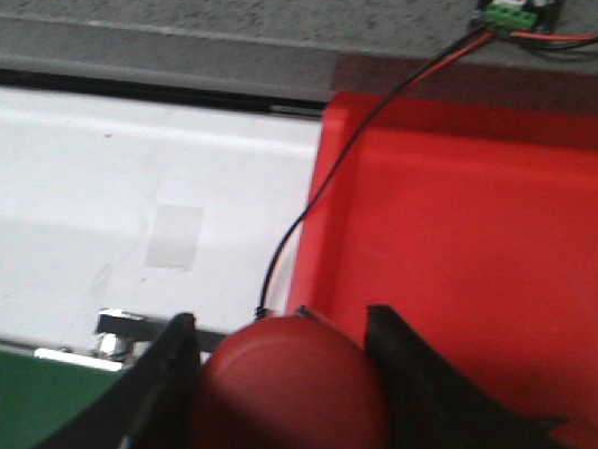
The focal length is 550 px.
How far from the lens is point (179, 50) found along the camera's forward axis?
0.926 feet

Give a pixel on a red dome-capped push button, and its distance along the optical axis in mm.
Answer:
(292, 399), 91 mm

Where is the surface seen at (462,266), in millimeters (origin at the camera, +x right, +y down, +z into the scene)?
(92, 24, 313)

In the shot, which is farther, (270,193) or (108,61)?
(270,193)

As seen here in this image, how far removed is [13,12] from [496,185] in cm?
28.2

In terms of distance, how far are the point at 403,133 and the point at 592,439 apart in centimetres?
18.9

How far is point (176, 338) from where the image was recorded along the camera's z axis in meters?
0.099

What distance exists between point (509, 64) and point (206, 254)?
0.638 feet

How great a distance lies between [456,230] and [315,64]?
0.414ft

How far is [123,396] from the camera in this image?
8.1 centimetres

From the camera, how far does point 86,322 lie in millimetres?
326

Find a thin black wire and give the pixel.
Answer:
[310, 205]

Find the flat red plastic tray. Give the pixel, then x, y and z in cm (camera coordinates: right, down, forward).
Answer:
(482,272), at (10.2, 2.6, 31.1)

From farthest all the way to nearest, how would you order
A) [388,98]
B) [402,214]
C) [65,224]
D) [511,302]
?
[65,224], [402,214], [511,302], [388,98]

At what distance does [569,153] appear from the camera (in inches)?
12.75

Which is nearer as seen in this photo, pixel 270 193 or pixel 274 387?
pixel 274 387

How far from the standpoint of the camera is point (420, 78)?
26.4cm

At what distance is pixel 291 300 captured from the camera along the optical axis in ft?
0.945

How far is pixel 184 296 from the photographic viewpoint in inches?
12.82

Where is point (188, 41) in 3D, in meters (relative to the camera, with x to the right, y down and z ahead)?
(-0.056, -0.092, 0.273)
